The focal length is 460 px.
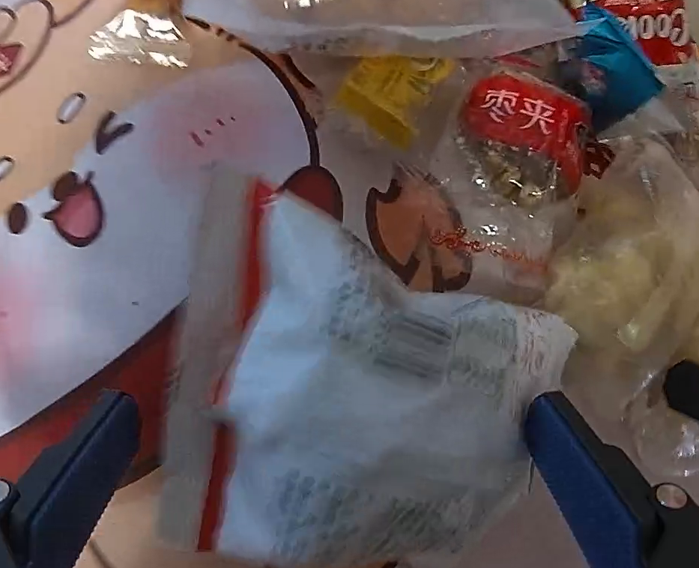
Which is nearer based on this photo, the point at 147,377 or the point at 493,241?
the point at 147,377

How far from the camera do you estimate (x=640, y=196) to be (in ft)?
0.413

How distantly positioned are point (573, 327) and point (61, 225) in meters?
0.158

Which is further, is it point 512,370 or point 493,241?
point 493,241

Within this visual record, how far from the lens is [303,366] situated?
0.297ft

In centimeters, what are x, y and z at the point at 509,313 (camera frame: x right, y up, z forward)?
(4.0, -0.8, 11.2)

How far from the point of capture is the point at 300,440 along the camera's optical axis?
0.294ft

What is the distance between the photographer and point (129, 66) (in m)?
0.130

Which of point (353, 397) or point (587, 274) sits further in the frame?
point (587, 274)

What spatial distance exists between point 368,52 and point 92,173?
0.090 meters

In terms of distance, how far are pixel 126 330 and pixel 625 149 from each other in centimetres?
16.9

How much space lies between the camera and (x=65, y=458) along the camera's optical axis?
7.5 centimetres

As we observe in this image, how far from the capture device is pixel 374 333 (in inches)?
3.70

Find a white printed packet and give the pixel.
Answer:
(368, 416)

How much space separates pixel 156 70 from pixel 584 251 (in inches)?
5.91

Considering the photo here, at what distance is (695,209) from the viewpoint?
131 millimetres

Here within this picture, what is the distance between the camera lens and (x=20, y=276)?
0.113 metres

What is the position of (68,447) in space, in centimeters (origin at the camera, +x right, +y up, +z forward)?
(-5.7, -3.4, 7.8)
